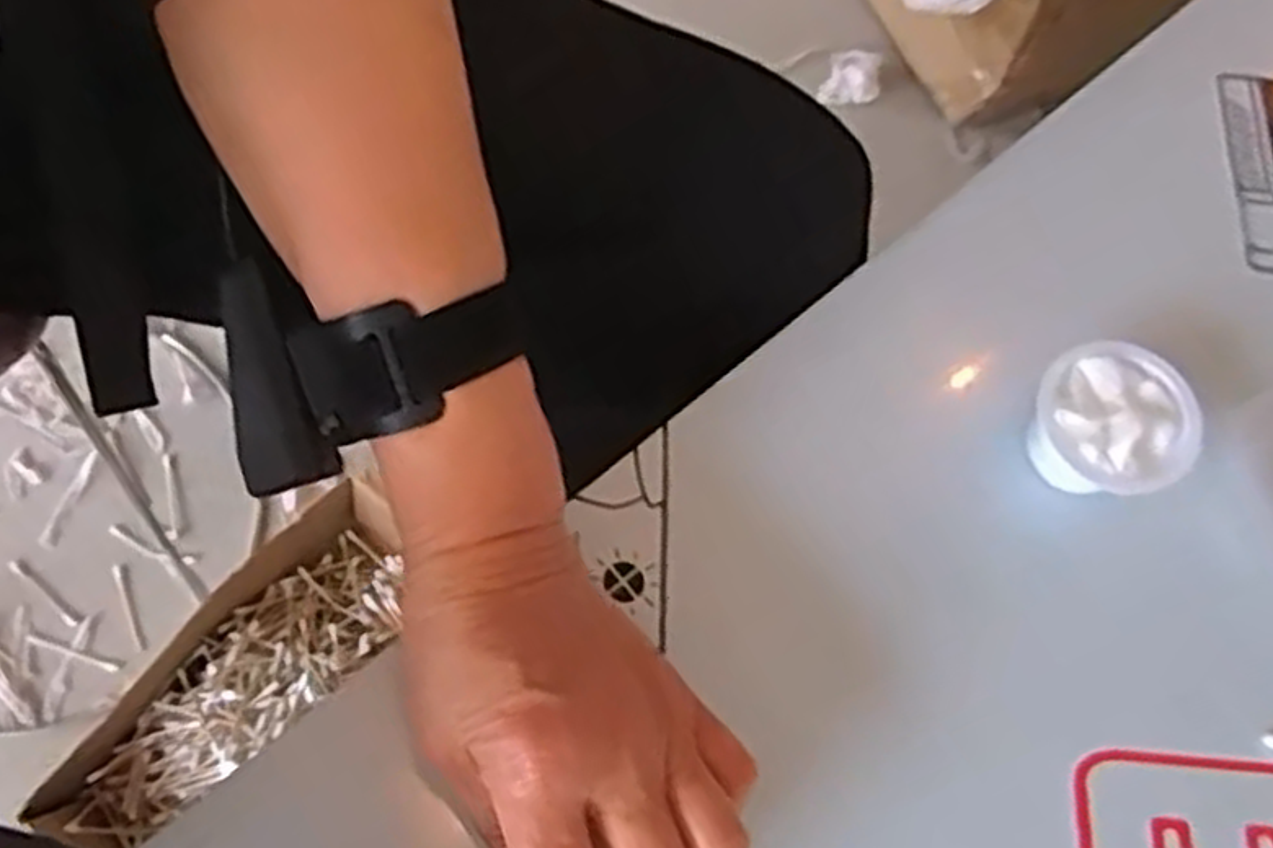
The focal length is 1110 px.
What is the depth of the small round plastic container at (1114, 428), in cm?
39.0
